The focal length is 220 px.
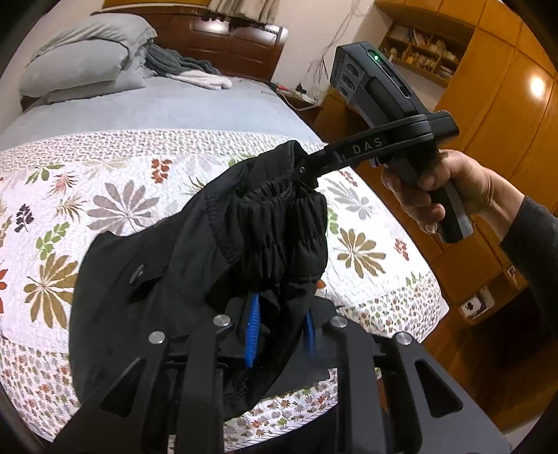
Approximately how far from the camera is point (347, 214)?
55.3cm

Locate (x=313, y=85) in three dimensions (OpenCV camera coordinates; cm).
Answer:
(35.2, -155.2, 191.9)

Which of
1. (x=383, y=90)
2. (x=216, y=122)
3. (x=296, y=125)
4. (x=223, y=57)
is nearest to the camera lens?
(x=383, y=90)

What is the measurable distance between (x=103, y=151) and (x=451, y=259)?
193.7 cm

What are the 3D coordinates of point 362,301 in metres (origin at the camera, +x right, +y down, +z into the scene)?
(0.161, 0.140, 0.385)

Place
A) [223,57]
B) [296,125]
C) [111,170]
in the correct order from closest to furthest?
[111,170] < [296,125] < [223,57]

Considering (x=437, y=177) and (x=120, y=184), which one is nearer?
(x=437, y=177)

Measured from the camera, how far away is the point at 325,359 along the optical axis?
6.9cm

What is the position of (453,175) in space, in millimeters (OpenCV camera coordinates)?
(163, -51, 149)

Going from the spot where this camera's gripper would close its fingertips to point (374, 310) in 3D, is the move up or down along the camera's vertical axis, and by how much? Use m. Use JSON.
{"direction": "down", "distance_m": 0.125}

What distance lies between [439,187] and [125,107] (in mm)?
1022

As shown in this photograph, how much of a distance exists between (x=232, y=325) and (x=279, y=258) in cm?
4.3

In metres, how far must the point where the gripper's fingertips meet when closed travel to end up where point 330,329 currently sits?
0.06

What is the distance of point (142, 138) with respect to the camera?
51.8 cm

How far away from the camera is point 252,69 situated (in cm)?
147.8

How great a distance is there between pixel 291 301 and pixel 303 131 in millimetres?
1013

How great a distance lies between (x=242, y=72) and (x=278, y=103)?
66.1 centimetres

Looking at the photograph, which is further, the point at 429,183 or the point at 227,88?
the point at 227,88

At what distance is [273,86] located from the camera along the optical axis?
5.292ft

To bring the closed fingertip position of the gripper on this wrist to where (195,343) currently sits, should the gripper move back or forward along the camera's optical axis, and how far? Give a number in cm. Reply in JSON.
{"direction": "back", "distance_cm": 6.4}

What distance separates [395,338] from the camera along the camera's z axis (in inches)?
2.66

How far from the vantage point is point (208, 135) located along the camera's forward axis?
2.062 ft

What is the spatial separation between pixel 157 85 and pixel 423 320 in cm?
153.8

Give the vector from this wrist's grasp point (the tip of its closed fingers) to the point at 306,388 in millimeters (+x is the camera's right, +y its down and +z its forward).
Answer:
(38, 192, 116)

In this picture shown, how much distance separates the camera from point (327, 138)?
7.143 ft

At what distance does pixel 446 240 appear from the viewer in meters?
0.18

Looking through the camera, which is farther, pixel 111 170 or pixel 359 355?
pixel 111 170
